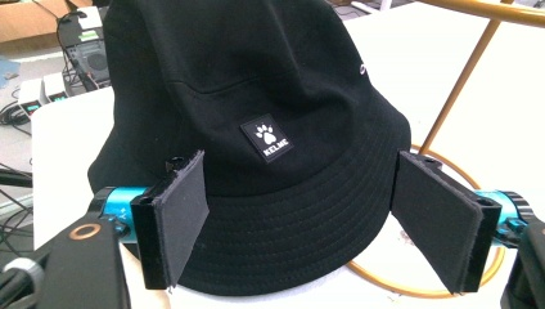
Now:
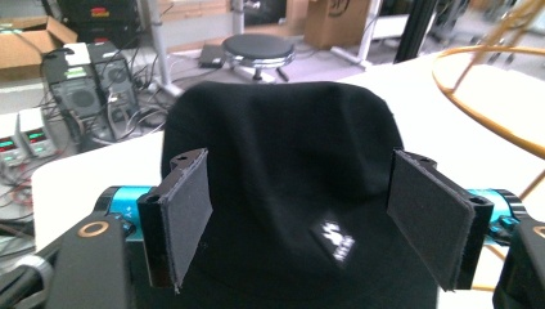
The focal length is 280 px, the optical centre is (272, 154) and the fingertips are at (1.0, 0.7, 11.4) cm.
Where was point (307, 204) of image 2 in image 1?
[246, 109]
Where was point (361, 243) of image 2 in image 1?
[301, 149]
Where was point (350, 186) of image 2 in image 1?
[286, 89]
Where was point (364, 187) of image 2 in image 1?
[302, 91]
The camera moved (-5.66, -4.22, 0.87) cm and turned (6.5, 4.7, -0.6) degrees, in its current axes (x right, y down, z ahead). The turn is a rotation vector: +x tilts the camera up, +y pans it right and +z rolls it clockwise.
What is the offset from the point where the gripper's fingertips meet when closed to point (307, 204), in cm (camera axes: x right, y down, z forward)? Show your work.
Same point in image 1: (246, 109)
Lens distortion: small
Without the rotation = (246, 109) rotated by (-6.5, -4.7, 0.6) degrees = (223, 140)
Disparity in x = 223 - 307 = -84 px
Pixels from centre = 223 - 272 = -49 px
Depth = (focal length × move right - pixels from centre × move ahead) / disparity = (280 × (-5.66) - (-49) × 0.87) / (-84) = (-1584.8 - (-42.63)) / (-84) = -1542.17 / (-84) = 18.4 cm
Right of the camera = (x - centre x) × depth / focal length = (307 - 272) × 18.4 / 280 = 2.3 cm
Down from the camera = (y - centre y) × depth / focal length = (204 - 154) × 18.4 / 280 = 3.3 cm
From the fingertips = (right, down, depth) - fingertips = (2.3, 3.3, 18.4) - (1.0, 0.7, 11.4) = (1.3, 2.6, 7.0) cm
Is that point where the fingertips would close? no
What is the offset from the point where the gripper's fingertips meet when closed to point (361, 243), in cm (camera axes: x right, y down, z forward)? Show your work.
Same point in image 1: (301, 149)
Lens distortion: small
Without the rotation = (301, 149) rotated by (-6.5, -4.7, 0.6) degrees = (278, 181)
Disparity in x = 278 - 361 = -83 px
Pixels from centre = 278 - 272 = 6 px
Depth = (focal length × move right - pixels from centre × move ahead) / disparity = (280 × (-5.66) - 6 × 0.87) / (-83) = (-1584.8 - 5.22) / (-83) = -1590.02 / (-83) = 19.2 cm
Right of the camera = (x - centre x) × depth / focal length = (361 - 272) × 19.2 / 280 = 6.1 cm
Down from the camera = (y - centre y) × depth / focal length = (243 - 154) × 19.2 / 280 = 6.1 cm
From the fingertips = (right, down, depth) - fingertips = (6.1, 6.1, 19.2) - (1.0, 0.7, 11.4) = (5.1, 5.4, 7.8) cm
Is that point where the fingertips would close? no
